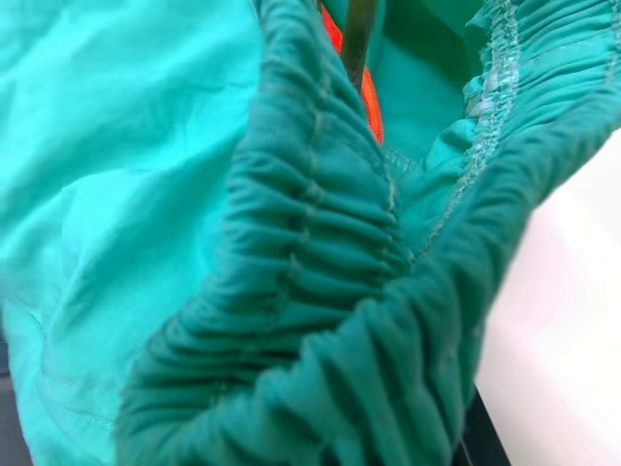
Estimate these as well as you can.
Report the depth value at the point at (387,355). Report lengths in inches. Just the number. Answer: 3.0
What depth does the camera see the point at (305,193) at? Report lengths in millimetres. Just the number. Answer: 82
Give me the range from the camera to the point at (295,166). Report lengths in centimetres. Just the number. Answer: 8.1
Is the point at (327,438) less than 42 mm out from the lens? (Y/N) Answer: N
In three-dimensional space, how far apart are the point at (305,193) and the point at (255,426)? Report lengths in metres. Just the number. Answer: 0.046
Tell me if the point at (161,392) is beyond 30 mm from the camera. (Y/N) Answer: Y
